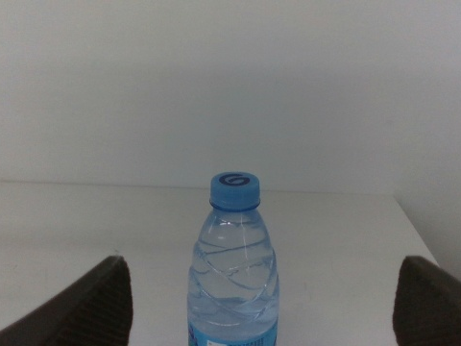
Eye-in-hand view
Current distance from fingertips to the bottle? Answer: roughly 15.4 centimeters
